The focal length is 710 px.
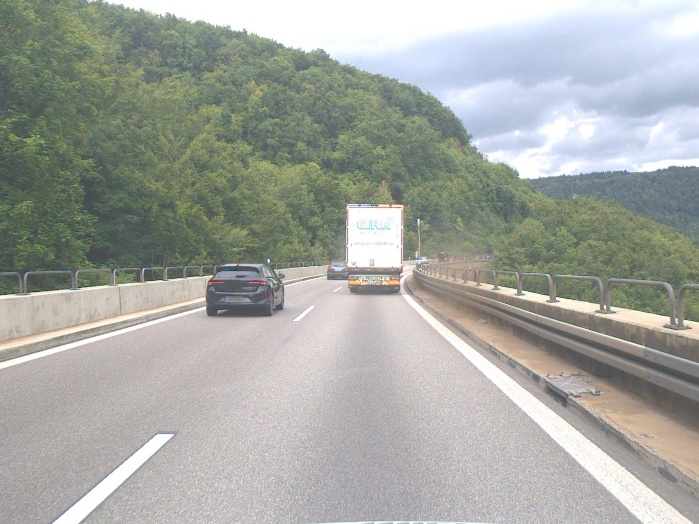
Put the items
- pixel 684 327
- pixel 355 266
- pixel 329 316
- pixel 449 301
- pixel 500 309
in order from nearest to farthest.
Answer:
pixel 684 327, pixel 500 309, pixel 329 316, pixel 449 301, pixel 355 266

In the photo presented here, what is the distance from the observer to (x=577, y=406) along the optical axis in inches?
281

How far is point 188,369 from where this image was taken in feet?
32.4

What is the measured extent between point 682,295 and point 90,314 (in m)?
12.9

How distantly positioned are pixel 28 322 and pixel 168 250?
96.6 ft

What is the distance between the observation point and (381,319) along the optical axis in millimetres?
18262

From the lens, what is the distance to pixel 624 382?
303 inches

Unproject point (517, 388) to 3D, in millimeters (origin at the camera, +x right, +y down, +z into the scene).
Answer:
(2015, 1438, 8463)

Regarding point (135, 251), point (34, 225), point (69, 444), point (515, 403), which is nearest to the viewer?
point (69, 444)

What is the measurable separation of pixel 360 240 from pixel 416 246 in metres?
30.3

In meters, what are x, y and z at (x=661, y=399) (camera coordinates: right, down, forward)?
(2.97, 1.25, 6.70)

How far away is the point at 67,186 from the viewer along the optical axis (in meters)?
26.4

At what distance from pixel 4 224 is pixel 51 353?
14.9 meters

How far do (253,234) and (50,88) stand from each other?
28731 mm

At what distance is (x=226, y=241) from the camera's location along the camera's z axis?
42.4 metres

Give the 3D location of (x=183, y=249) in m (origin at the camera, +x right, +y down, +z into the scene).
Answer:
(-9.59, -0.69, 41.65)

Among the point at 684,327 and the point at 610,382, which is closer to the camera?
the point at 684,327

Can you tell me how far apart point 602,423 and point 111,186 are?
40330 millimetres

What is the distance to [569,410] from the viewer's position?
7.20 m

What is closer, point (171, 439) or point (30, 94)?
point (171, 439)

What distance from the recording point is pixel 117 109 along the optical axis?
48658mm

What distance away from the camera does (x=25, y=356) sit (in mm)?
11157
